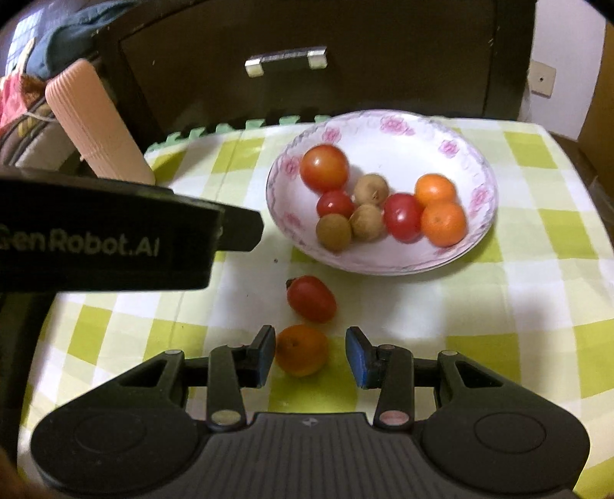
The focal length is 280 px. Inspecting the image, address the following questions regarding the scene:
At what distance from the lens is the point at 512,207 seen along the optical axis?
0.668ft

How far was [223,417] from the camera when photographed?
0.057 m

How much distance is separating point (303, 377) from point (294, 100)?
0.991 feet

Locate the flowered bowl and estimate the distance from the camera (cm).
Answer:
[383,126], 25.2 cm

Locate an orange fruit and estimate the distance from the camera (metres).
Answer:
[301,349], 0.142 metres

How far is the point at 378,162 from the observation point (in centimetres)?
24.9

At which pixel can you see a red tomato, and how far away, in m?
[311, 299], 0.181 m

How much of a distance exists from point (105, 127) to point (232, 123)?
0.588 feet

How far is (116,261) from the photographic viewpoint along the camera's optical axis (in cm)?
5.1

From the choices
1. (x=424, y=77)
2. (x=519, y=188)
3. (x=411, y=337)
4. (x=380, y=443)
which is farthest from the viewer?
(x=424, y=77)

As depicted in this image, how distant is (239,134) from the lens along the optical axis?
12.83 inches

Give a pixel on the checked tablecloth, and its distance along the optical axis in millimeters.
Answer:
(537,307), 159 millimeters

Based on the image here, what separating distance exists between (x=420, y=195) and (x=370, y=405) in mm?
149

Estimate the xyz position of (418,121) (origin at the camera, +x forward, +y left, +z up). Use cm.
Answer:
(23.5, -10.6, 13.9)

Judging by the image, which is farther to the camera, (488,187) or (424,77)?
(424,77)

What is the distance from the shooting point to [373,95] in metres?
0.280

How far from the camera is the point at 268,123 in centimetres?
33.9

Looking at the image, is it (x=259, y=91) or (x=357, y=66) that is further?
(x=259, y=91)

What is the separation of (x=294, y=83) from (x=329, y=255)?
9.15 inches

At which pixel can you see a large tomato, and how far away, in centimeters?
[324, 167], 20.9 centimeters

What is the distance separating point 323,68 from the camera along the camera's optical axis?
26.4cm

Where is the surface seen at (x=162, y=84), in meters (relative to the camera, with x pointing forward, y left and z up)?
(0.295, 0.200, 0.249)
